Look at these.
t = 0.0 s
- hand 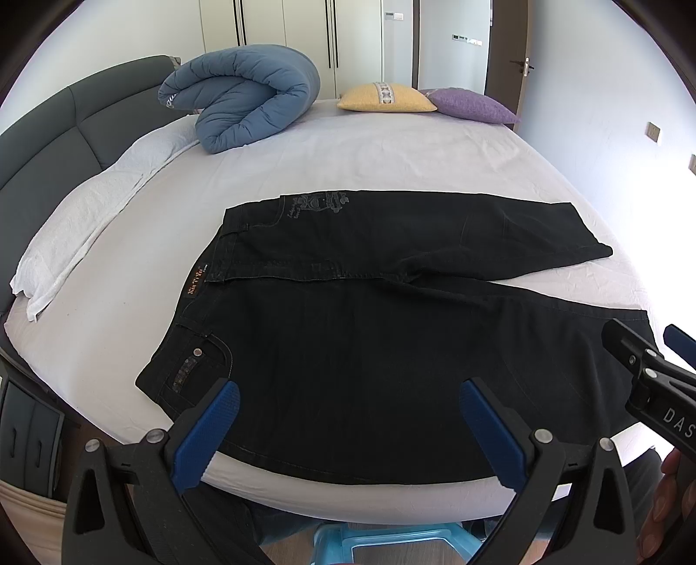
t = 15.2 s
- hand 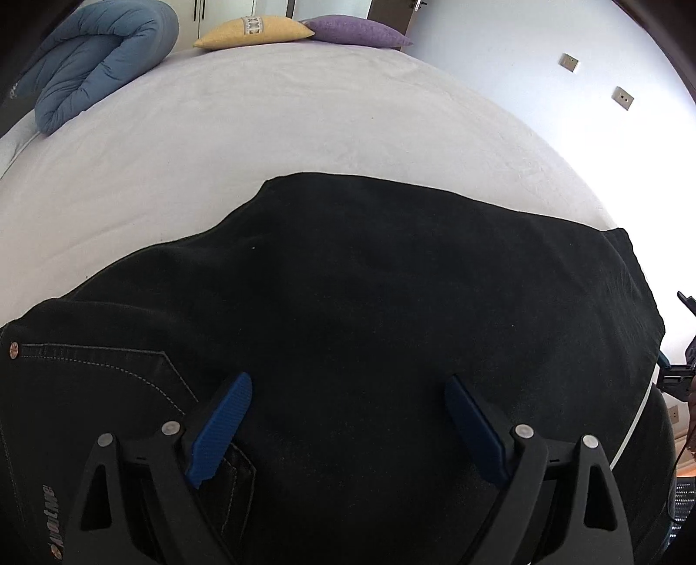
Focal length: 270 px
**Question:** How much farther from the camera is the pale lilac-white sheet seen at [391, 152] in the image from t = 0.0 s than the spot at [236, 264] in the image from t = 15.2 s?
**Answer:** 460 millimetres

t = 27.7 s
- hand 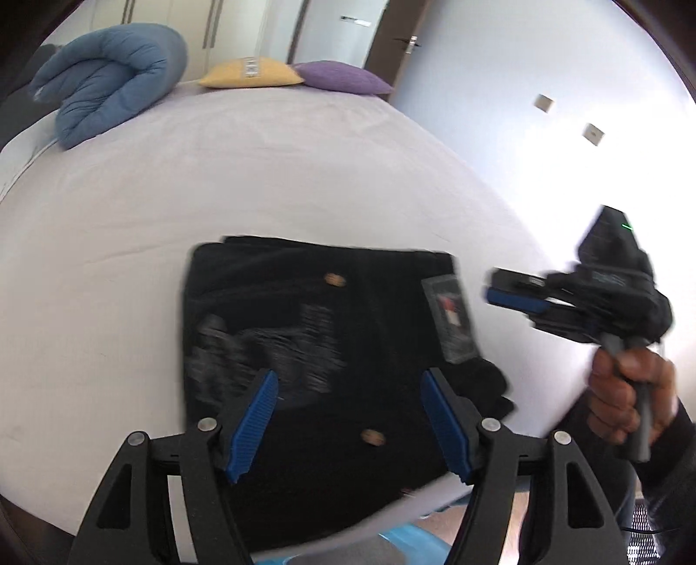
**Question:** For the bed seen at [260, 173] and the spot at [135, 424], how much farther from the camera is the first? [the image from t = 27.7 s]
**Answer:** 207 millimetres

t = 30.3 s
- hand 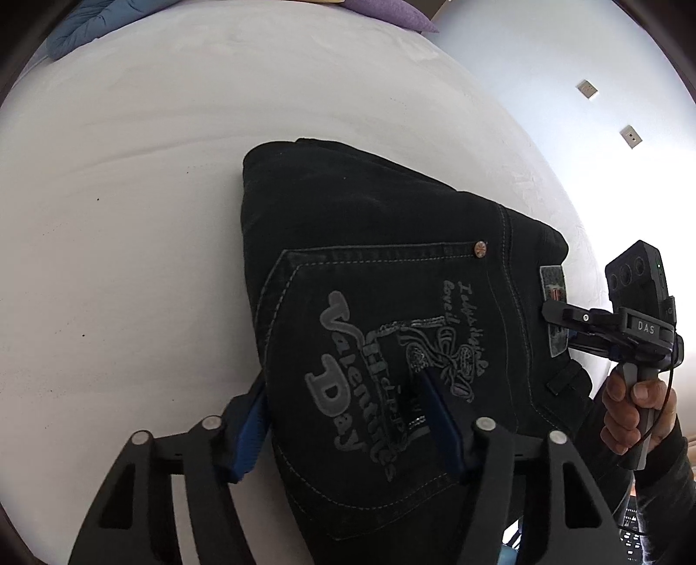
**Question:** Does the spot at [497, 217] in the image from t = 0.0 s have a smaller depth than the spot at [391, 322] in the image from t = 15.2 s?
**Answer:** nope

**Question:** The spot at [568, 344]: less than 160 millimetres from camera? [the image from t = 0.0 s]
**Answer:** nope

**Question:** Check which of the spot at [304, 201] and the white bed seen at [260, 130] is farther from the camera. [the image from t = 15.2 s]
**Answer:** the white bed seen at [260, 130]

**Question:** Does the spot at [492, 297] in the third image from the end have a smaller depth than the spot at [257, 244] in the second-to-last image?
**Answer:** yep

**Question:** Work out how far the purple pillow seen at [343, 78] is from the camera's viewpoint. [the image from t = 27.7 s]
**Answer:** 752 millimetres

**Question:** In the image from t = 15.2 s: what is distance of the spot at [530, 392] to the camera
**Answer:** 115 millimetres

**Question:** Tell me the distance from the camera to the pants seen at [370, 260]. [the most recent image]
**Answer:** 120 millimetres

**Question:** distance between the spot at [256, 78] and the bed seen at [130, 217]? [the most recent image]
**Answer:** 192 millimetres

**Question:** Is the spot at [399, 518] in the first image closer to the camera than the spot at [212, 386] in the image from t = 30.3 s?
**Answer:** nope

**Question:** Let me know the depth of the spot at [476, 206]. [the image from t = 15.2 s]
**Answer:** 181 millimetres

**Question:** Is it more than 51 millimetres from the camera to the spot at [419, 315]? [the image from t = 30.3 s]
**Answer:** yep

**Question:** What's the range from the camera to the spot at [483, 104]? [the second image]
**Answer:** 413 millimetres

